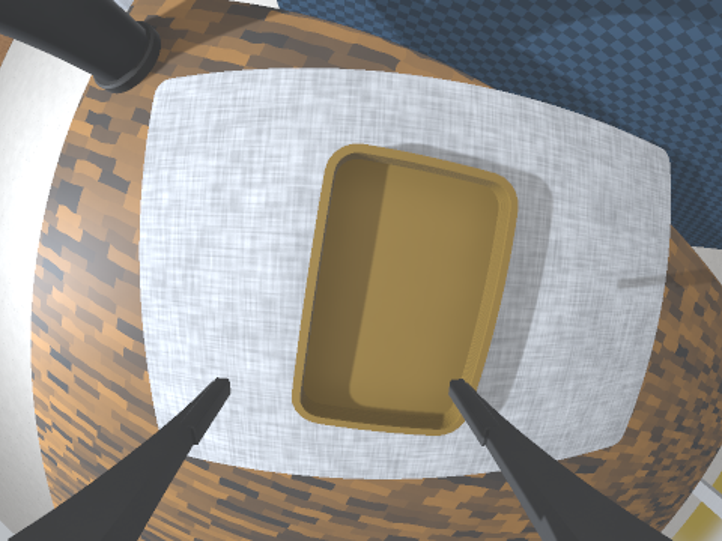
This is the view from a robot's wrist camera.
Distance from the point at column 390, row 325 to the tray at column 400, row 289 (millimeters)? About 35 mm.
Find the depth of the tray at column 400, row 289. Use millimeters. The camera is 295 mm from the tray at column 400, row 289.
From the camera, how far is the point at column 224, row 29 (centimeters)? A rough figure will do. I'd say 26 cm.
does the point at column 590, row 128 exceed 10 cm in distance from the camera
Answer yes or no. Yes
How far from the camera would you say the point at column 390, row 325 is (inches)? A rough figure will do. 12 in.
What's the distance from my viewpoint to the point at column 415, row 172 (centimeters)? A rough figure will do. It's about 28 cm away.
